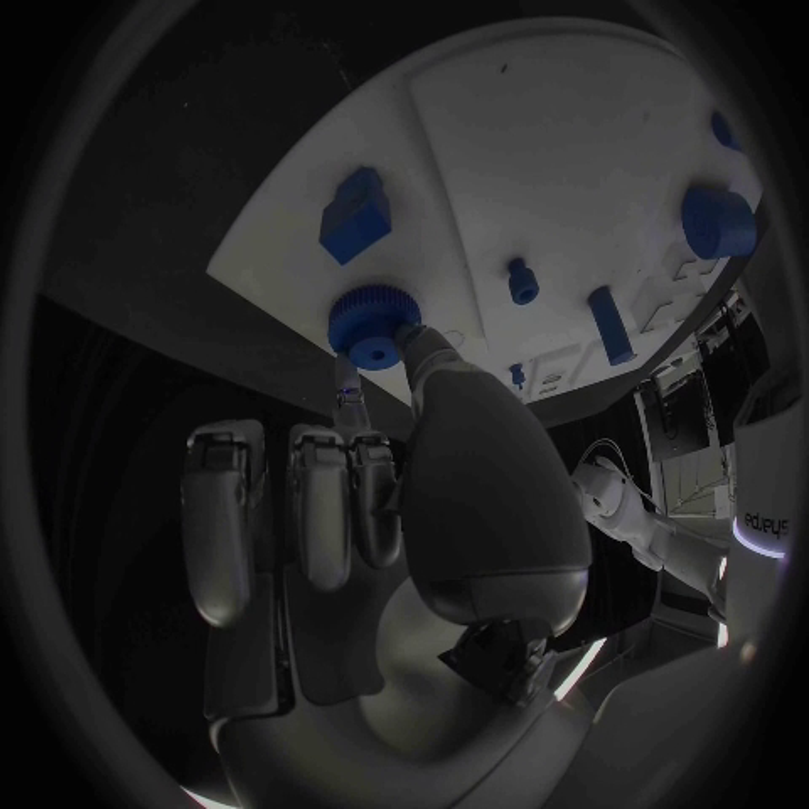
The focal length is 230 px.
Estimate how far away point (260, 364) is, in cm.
18.0
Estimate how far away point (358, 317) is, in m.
0.12
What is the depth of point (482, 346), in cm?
18.4
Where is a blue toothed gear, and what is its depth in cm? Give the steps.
Pixel: (363, 324)
Endpoints: (336, 304), (393, 337)
Size in the image = sqrt((393 - 336)**2 + (337 - 304)**2) = 66 px
Physical size ~ 3.5 cm
Distance from the camera = focal length * physical size / size in the image = 230 * 3.5 / 66 = 12.2 cm
